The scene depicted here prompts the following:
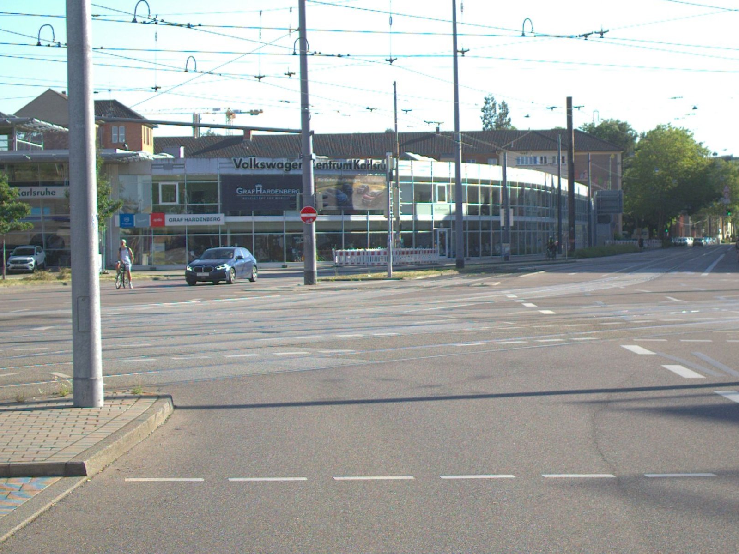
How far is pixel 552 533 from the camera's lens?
340 inches

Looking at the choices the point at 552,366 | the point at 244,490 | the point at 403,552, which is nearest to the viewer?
the point at 403,552

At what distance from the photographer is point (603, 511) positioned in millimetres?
9357

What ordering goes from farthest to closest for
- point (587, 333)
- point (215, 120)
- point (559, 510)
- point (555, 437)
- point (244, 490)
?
1. point (215, 120)
2. point (587, 333)
3. point (555, 437)
4. point (244, 490)
5. point (559, 510)

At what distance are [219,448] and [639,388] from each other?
21.4 feet

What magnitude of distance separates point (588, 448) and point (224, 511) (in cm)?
404

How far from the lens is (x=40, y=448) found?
36.4ft

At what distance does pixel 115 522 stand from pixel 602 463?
4071mm

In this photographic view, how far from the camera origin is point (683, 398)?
1615 centimetres

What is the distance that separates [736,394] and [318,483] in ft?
24.3

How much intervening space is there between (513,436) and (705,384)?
17.0 feet

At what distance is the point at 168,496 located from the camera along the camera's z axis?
9762mm

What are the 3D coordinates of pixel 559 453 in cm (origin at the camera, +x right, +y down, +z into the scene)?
(145, 134, 1208)

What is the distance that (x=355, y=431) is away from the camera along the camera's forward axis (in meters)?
13.3

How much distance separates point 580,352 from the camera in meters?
21.3

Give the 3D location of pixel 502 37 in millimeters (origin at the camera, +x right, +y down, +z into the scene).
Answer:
(2489, -4465, 29588)

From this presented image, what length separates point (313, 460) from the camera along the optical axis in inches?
457

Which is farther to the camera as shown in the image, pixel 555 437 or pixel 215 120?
pixel 215 120

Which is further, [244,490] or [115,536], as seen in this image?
[244,490]

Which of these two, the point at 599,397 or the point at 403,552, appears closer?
the point at 403,552

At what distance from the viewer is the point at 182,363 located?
20.1 metres

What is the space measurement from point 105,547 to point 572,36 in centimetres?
2385

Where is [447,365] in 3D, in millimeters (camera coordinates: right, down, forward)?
(967, 1089, 19598)
